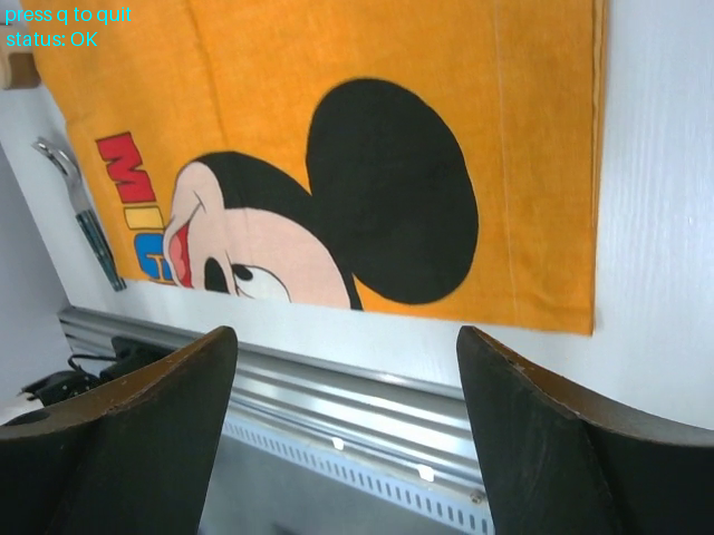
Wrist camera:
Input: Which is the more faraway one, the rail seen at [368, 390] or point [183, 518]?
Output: The rail seen at [368, 390] is the farther one.
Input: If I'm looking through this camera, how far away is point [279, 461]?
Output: The depth is 53.8 cm.
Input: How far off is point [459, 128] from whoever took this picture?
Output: It's roughly 26.4 cm from the lens.
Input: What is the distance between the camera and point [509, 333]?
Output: That's 30.0 cm.
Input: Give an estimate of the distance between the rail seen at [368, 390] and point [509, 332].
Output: Best guess: 15.6 cm.
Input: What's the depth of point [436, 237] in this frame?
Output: 30.0 cm from the camera.
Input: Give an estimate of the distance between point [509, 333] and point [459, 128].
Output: About 14.1 cm apart.
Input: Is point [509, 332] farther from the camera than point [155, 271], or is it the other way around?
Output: Point [155, 271], I'd say.
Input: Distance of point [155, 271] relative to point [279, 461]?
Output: Straight line: 28.0 cm.
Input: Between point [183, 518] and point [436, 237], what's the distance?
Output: Somewhere around 23.5 cm.
